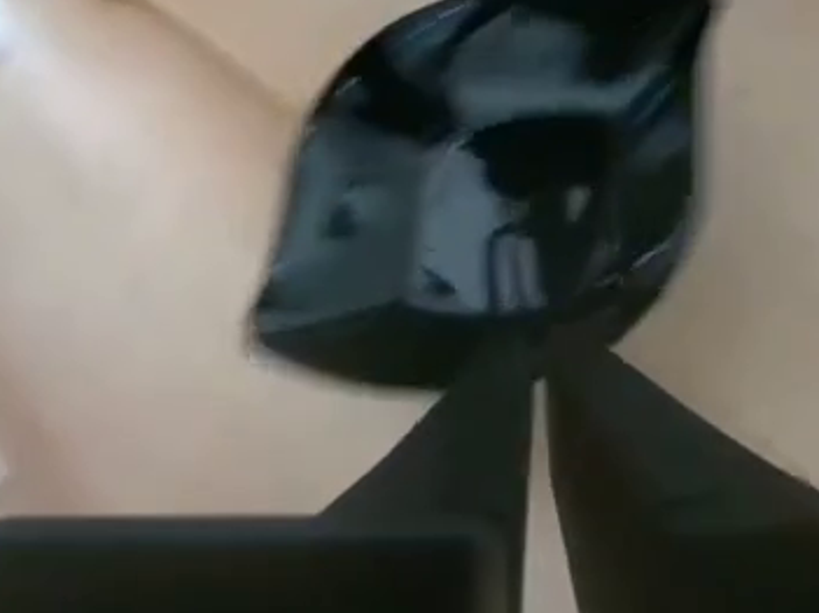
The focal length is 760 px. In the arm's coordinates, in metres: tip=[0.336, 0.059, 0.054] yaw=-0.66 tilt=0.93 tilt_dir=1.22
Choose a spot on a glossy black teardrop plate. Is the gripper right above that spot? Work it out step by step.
Glossy black teardrop plate: pixel (486, 215)
Spot straight below the gripper: (635, 460)
Error right in the picture ≈ -0.012 m
Error up in the picture ≈ 0.031 m
Picture right, in the arm's axes = (cos(yaw), sin(yaw)) = (cos(-0.66), sin(-0.66)) = (0.790, -0.613)
Picture up, in the arm's axes = (-sin(yaw), cos(yaw)) = (0.613, 0.790)
Move = error right · picture right + error up · picture up = -0.012 · (0.790, -0.613) + 0.031 · (0.613, 0.790) = (0.010, 0.032) m
Target = tip + move = (0.336, 0.059) + (0.010, 0.032) = (0.346, 0.091) m
Distance to move = √(0.010² + 0.032²) = 0.034 m
Lined up (within 0.02 m)? 0.034 ≥ 0.02, so no
